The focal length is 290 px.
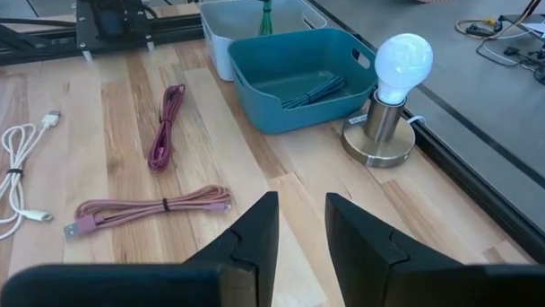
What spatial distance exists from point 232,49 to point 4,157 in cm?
31.7

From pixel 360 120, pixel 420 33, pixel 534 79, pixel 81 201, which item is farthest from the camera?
pixel 420 33

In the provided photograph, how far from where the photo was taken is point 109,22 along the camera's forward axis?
19.72 inches

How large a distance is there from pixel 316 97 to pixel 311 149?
3.92 inches

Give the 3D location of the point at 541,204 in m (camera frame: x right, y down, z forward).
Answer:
(1.358, 0.255, 1.451)

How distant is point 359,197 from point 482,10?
3.89m

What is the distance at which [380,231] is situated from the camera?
0.07 m

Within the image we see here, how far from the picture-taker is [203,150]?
0.38 metres

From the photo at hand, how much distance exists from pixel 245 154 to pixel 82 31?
0.39m

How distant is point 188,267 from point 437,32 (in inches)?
131.26

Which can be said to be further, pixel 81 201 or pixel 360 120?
pixel 360 120

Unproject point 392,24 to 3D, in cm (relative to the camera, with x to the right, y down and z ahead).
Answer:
(115.1, -123.7, 278.6)

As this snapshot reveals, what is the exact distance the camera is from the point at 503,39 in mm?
2682

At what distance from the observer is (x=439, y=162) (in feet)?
1.27

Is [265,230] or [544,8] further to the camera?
[544,8]

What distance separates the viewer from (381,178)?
0.37 metres

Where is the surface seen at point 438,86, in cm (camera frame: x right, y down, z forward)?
(122.1, -49.0, 212.3)

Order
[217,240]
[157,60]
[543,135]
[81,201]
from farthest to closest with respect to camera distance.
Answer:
[543,135] → [157,60] → [81,201] → [217,240]

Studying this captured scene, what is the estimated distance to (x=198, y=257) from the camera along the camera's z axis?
61 millimetres

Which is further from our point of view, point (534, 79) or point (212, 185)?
point (534, 79)

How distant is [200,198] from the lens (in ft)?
1.07

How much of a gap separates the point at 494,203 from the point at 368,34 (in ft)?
8.62

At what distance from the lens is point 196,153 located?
37.9cm
